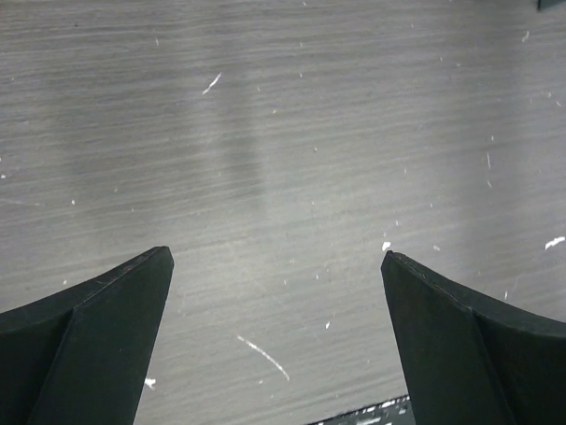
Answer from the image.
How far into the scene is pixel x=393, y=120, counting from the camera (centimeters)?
~37.3 cm
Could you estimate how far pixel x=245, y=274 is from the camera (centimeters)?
~36.2 cm
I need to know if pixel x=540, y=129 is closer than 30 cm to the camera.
no
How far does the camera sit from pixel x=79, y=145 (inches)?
~12.1 in
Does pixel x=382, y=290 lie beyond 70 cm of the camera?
no
